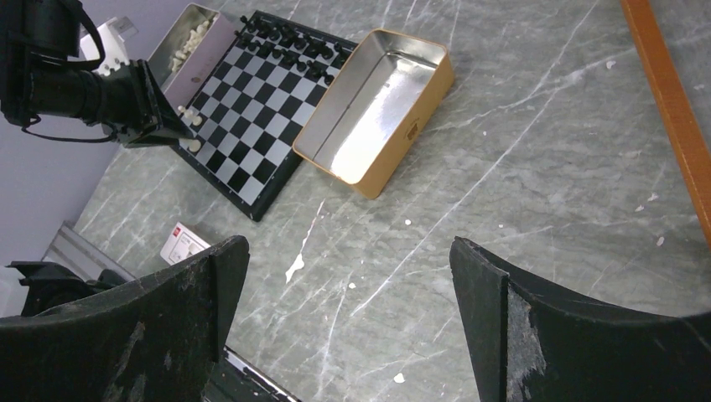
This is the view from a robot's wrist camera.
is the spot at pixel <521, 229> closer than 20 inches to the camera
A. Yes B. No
A
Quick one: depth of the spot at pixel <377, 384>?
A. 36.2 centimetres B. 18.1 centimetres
A
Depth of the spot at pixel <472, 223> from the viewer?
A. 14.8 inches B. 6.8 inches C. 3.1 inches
A
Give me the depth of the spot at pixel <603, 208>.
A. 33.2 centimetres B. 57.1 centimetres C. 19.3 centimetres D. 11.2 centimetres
A
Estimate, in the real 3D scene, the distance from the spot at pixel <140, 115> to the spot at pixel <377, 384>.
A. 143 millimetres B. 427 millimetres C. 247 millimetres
B
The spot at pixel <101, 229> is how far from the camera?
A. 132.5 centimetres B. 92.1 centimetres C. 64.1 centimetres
C
